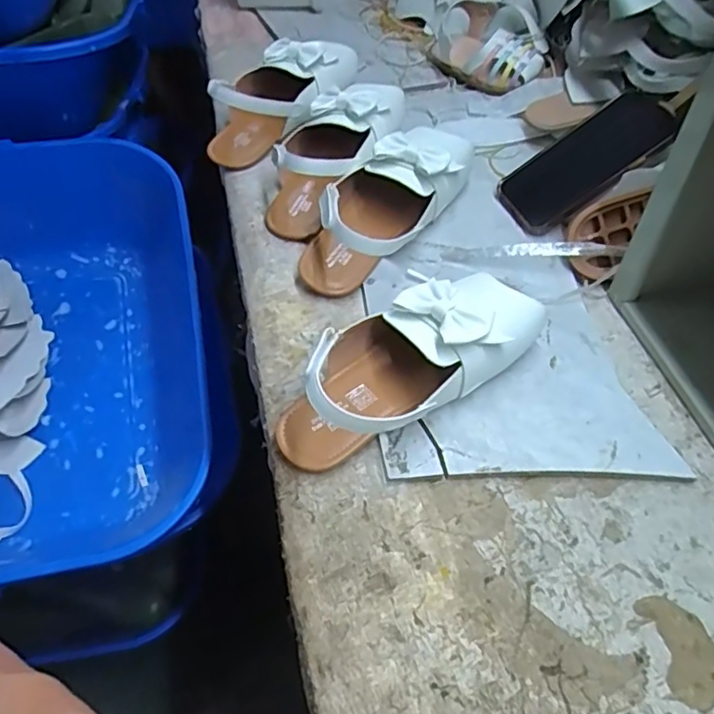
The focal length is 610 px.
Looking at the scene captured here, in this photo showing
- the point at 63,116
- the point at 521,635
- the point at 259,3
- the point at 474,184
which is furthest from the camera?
the point at 63,116

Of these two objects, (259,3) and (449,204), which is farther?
(259,3)

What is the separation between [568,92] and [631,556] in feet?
1.50

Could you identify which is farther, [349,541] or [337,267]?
[337,267]

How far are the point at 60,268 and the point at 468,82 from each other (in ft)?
2.13

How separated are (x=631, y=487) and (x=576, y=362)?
10.0cm

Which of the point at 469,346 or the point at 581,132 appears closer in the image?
the point at 469,346

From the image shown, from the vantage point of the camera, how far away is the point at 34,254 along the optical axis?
91.5cm

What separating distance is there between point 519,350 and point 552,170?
220 mm

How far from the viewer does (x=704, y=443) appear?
0.43 m

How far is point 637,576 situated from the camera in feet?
1.23

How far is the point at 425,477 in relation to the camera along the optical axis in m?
0.41

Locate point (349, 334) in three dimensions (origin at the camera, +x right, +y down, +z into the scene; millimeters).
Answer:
(-5, -16, 441)

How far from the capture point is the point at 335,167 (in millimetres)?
522

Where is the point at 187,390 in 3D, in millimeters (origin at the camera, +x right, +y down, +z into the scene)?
(-233, 45, 838)

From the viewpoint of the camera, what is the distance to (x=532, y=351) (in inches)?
18.25

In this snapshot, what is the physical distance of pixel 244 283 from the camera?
1.720 feet

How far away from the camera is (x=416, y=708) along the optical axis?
0.33 meters

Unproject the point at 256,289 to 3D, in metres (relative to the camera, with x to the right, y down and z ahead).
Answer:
(-0.085, -0.057, 0.513)

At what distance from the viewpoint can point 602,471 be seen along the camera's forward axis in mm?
407

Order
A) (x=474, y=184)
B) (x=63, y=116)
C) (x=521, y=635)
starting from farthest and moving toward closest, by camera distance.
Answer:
1. (x=63, y=116)
2. (x=474, y=184)
3. (x=521, y=635)

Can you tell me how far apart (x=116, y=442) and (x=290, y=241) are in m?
0.43

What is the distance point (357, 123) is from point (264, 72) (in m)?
0.15
